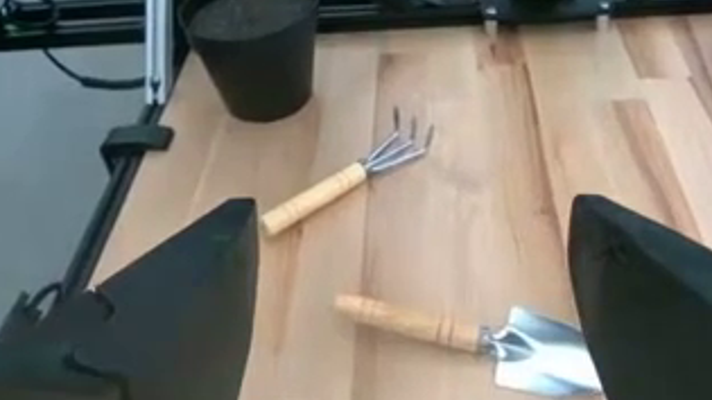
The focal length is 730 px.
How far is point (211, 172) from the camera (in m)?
0.60
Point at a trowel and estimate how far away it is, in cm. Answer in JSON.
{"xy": [539, 346], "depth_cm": 43.4}
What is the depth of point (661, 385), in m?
0.08
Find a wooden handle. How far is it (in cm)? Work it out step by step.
Position in the image: (437, 331)
Edges: (334, 304), (479, 340)
Span in pixels = √((479 - 334)² + (340 - 304)²) = 149 px
True span ≈ 9.1 cm
Distance from the camera = focal length · true span / span in pixels = 730 · 9.1 / 149 = 44.6 cm
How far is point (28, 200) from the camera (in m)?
1.85
